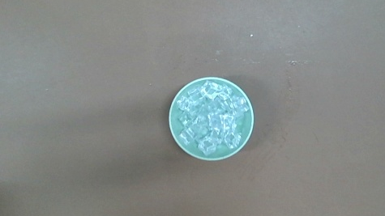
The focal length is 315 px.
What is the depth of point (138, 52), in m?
0.532
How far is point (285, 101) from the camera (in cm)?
54.2
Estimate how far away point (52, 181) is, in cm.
57.7
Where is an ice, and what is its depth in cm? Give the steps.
Position in the image: (212, 120)
Endpoints: (200, 150), (219, 82)
Size in the image = sqrt((219 - 200)^2 + (150 - 82)^2) = 71 px
True size: about 11.6 cm
Depth = focal length * true size / size in the image = 315 * 11.6 / 71 = 51.5 cm
